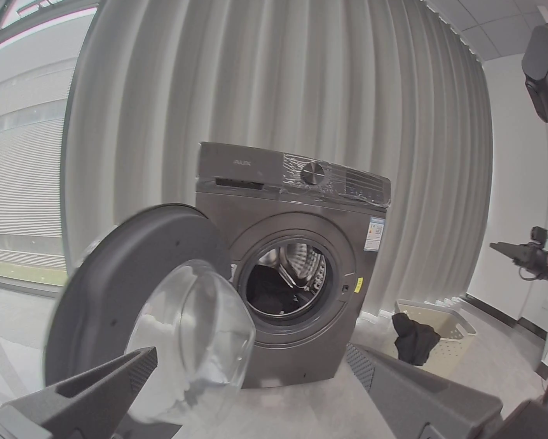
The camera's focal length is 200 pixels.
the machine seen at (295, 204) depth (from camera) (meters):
0.536
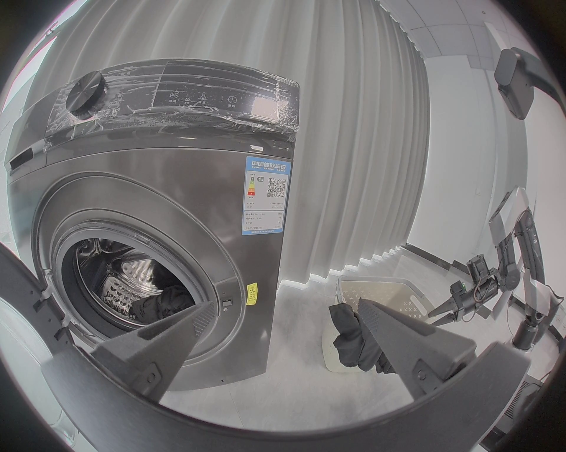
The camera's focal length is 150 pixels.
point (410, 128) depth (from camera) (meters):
1.024
